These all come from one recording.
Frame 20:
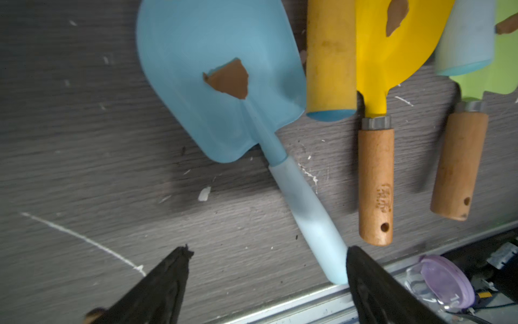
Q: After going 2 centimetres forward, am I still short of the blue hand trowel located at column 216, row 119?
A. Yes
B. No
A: A
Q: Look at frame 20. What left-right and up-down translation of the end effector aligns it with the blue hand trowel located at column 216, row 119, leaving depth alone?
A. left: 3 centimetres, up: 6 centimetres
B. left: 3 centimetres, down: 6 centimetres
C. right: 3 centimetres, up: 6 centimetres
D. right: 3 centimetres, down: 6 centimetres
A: A
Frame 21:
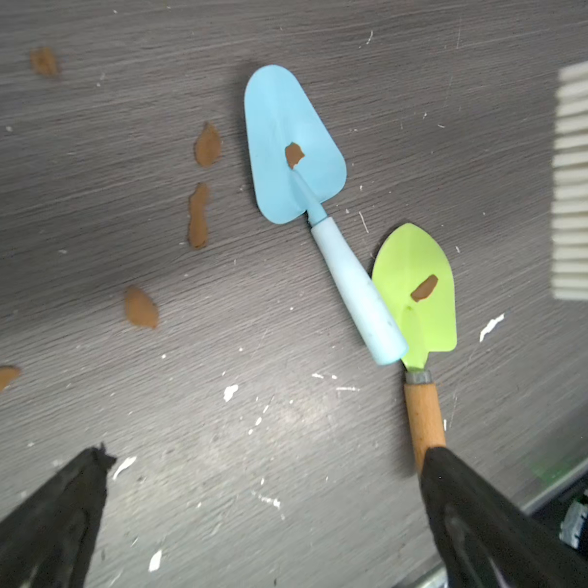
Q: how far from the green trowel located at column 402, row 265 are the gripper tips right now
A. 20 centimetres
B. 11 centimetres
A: A
